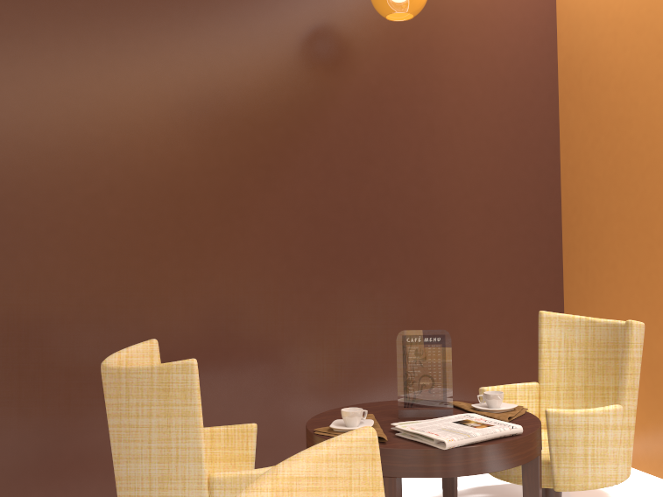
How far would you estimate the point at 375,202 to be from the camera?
443cm

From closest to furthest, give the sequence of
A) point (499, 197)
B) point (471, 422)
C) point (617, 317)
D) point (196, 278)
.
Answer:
point (471, 422) < point (196, 278) < point (617, 317) < point (499, 197)

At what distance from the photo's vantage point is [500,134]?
470 centimetres

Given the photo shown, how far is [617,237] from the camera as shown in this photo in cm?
430

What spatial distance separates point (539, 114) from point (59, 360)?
310 centimetres

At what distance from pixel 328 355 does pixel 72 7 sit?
220 centimetres

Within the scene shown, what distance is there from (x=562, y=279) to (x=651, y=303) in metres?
0.81

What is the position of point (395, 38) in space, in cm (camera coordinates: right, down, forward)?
(37, -121, 449)

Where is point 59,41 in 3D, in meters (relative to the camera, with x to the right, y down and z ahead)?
(-1.29, -0.98, 3.77)

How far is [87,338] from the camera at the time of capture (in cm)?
379

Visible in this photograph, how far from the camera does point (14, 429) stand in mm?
3619

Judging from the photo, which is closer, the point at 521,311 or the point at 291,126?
the point at 291,126

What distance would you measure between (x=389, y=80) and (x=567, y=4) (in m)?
1.26

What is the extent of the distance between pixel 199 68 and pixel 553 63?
2.22 metres

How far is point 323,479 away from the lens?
1.15 m

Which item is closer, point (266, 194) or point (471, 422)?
point (471, 422)

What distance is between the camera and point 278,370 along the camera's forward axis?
4.20 metres

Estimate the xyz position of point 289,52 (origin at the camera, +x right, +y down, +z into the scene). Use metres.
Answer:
(-0.23, -1.07, 4.27)

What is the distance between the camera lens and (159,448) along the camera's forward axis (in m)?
2.27

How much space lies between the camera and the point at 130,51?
392 cm

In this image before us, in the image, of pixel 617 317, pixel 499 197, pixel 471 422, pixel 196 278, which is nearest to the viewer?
pixel 471 422

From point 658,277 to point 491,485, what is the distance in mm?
1466

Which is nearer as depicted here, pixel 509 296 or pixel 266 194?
pixel 266 194
